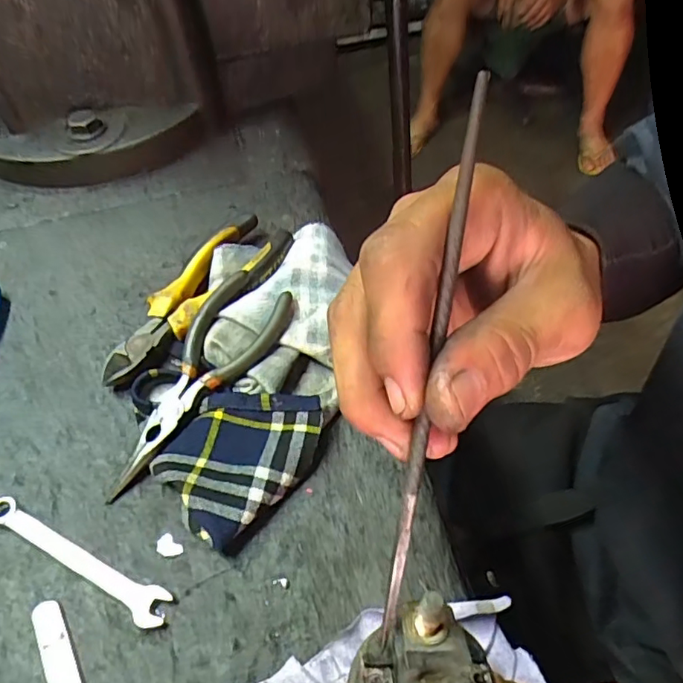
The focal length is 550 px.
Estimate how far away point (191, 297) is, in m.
0.349
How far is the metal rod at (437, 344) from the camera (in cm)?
16.6
